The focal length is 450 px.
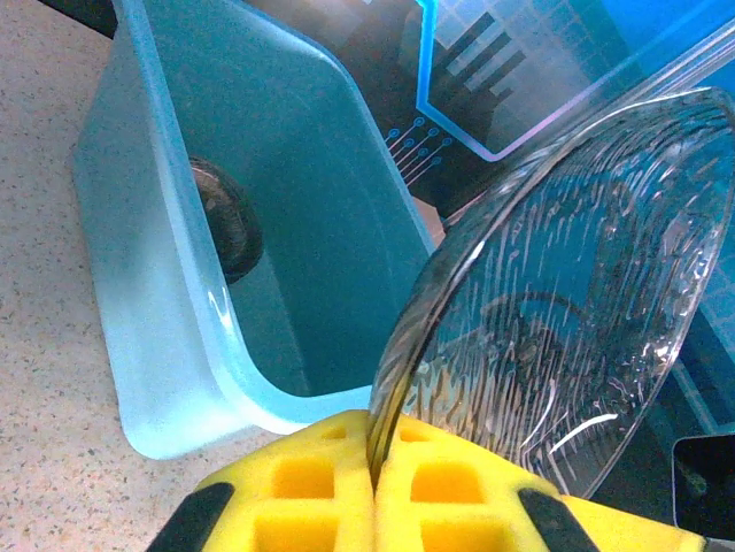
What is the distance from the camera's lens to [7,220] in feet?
1.09

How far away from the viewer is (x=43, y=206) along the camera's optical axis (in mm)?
354

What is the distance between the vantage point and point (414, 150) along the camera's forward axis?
75.0 centimetres

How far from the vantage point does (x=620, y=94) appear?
2.386ft

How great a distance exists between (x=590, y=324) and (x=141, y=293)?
249mm

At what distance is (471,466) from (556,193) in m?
0.08

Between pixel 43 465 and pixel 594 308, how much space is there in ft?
1.07

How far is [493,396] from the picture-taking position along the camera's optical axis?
0.14 metres

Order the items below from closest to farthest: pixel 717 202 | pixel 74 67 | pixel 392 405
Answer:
pixel 392 405, pixel 717 202, pixel 74 67

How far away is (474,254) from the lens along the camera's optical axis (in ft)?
0.23

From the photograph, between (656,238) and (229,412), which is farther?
(229,412)

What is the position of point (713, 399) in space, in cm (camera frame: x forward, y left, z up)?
(57.7, -45.2, -16.2)

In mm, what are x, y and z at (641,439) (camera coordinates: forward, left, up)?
(621, -385, -231)

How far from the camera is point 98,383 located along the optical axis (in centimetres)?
32.0

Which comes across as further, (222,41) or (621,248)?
(222,41)

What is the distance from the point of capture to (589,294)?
155mm

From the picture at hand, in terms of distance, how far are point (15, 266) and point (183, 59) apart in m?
0.20
